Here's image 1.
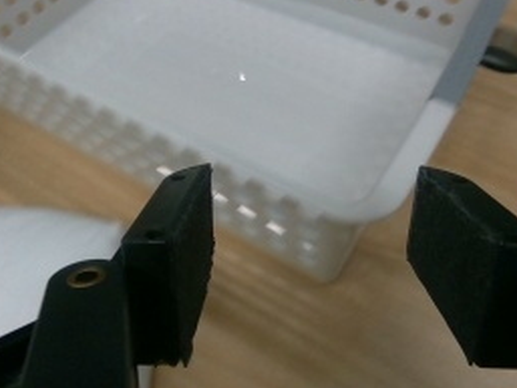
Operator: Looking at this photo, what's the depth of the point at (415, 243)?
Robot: about 10.3 cm
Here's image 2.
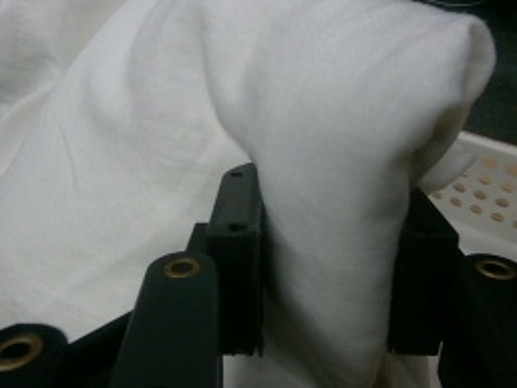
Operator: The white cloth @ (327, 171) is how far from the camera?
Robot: about 7.4 cm
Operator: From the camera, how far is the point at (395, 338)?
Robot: about 8.1 cm
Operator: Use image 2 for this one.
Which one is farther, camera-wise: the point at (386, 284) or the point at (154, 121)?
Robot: the point at (154, 121)
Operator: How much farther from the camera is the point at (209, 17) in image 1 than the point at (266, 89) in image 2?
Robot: 24.4 cm
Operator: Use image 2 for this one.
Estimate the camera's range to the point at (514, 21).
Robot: about 156.4 cm
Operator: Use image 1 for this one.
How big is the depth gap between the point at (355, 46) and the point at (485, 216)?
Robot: about 22.4 cm
